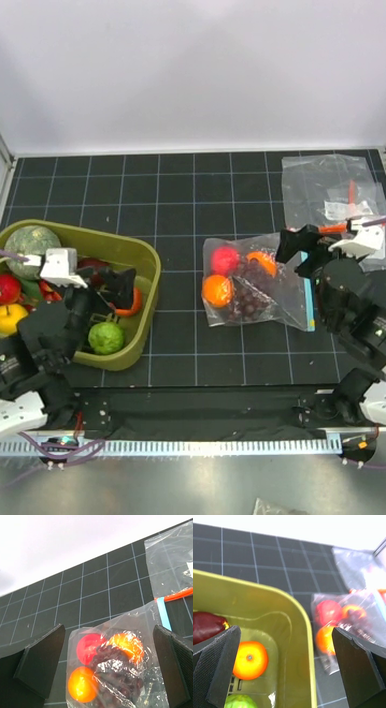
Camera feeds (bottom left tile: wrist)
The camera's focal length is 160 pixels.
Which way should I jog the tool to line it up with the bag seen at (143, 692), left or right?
right

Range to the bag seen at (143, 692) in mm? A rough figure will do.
337

